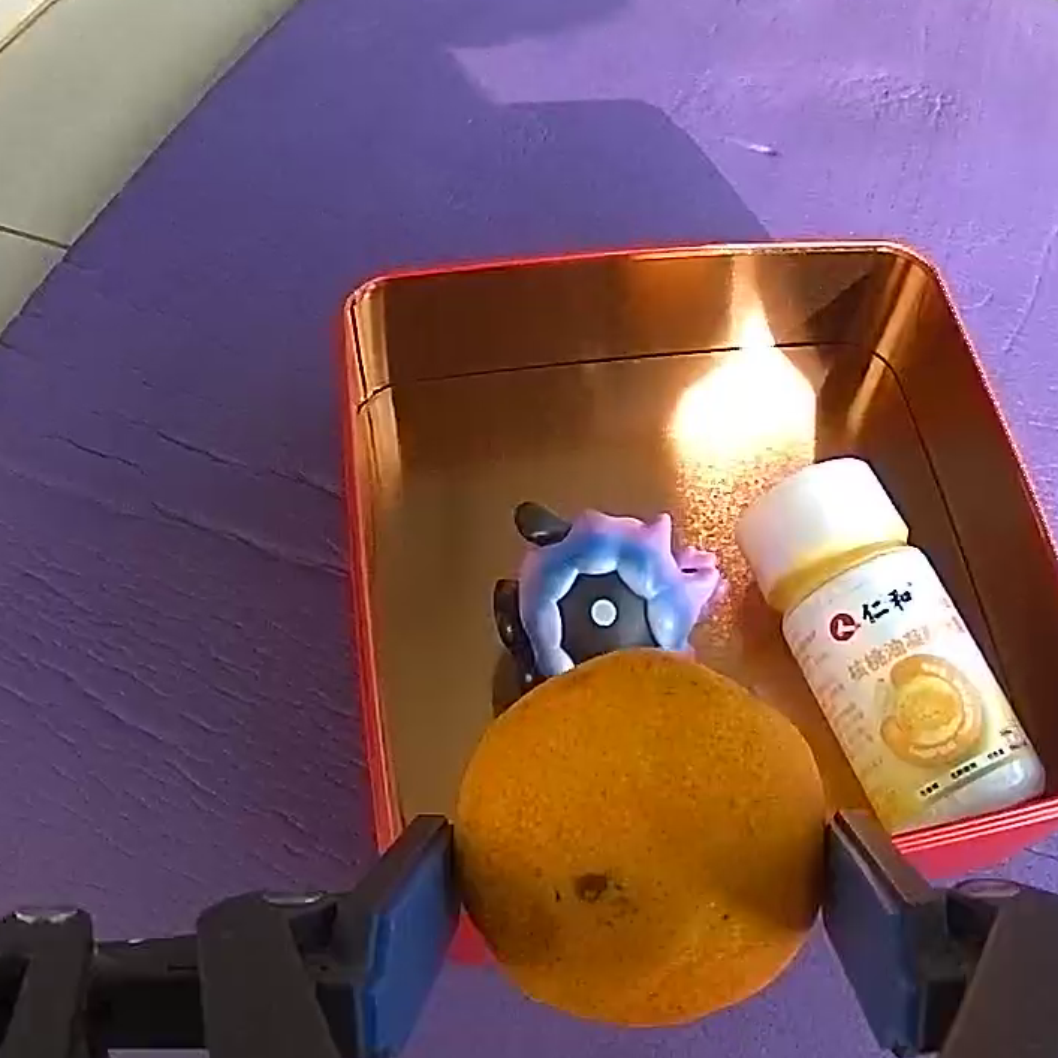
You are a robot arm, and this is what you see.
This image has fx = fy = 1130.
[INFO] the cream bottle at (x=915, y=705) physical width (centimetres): 4.1
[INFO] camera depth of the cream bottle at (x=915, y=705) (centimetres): 26.7
